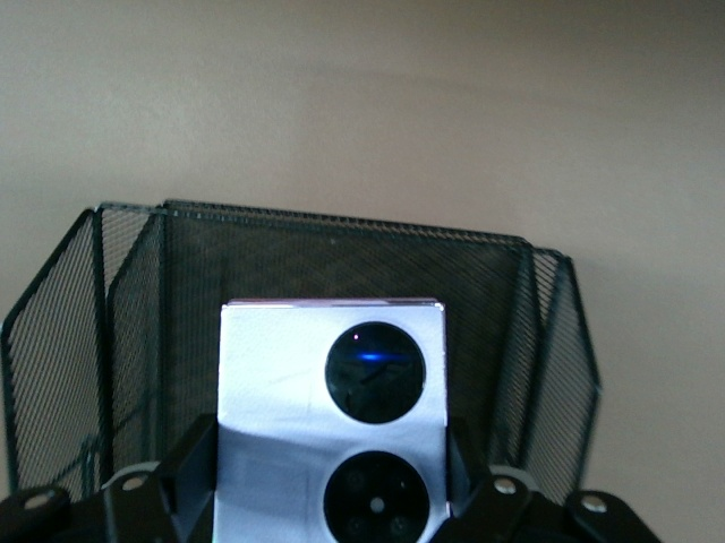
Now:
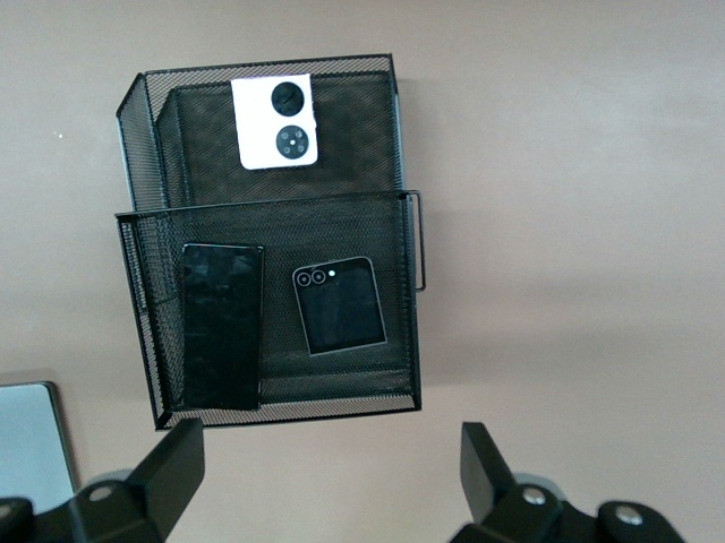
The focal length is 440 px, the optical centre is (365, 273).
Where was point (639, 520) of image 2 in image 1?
on the gripper
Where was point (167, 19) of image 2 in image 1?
[170, 86]
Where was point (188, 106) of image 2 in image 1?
[182, 235]
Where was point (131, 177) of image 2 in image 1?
[23, 439]
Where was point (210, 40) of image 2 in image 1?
[237, 133]
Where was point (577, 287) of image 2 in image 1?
out of view
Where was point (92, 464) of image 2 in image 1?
out of view
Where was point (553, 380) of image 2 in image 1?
out of view
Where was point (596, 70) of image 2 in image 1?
out of view
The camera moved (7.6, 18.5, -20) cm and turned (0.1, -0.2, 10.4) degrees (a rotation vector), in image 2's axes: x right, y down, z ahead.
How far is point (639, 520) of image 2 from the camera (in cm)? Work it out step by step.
Same point in image 1: it moves with the camera, so can't triangulate
Depth ≈ 9.4 cm
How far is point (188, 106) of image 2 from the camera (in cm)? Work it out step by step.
Same point in image 1: (182, 235)
Lens distortion: small
Without the rotation = (182, 235) rotated by (-0.1, 0.2, -10.4) degrees = (180, 269)
Parallax in y = 269 - 106 = 163 px
Pixels from centre = 269 - 273 = -4 px
Depth = (focal length × move down - pixels from centre × move ahead) / parallax = (440 × 18.5 - (-4) × (-20)) / 163 = (8140 - 80) / 163 = 8060 / 163 = 49.4 cm
